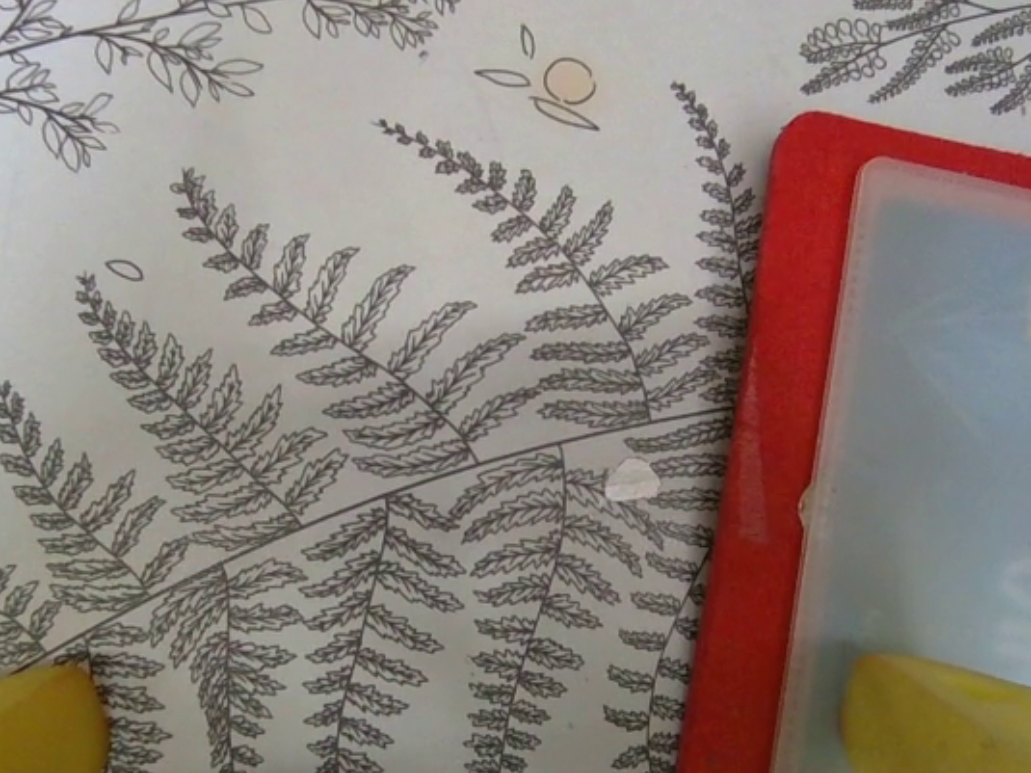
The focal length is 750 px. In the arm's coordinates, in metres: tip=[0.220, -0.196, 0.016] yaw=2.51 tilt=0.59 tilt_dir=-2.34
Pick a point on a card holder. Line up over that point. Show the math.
Card holder: at (727, 542)
Going straight down, the gripper lands at: (464, 692)
Gap right in the image ≈ 0.035 m
Gap up in the image ≈ 0.020 m
Image right, in the arm's axes = (cos(yaw), sin(yaw)) = (cos(2.51), sin(2.51)) = (-0.807, 0.590)
Image up, in the arm's axes = (-sin(yaw), cos(yaw)) = (-0.590, -0.807)
Move = gap right × image right + gap up × image up = 0.035 × (-0.807, 0.590) + 0.020 × (-0.590, -0.807) = (-0.040, 0.005) m
Target = tip + move = (0.220, -0.196) + (-0.040, 0.005) = (0.180, -0.191) m
Length of the move = √((-0.040)² + 0.005²) = 0.040 m
Lined up to begin with (within 0.02 m)? 0.040 ≥ 0.02, so no
